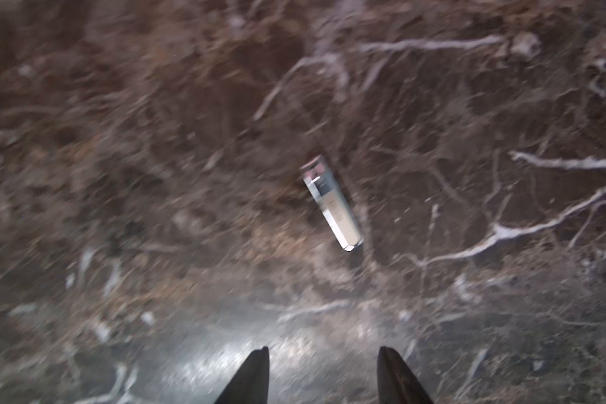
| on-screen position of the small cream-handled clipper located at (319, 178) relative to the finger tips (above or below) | Above. |
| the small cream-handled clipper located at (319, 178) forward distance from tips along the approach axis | 7.7 centimeters. |
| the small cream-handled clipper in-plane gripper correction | Left: 0.1 centimeters; up: 4.5 centimeters. |
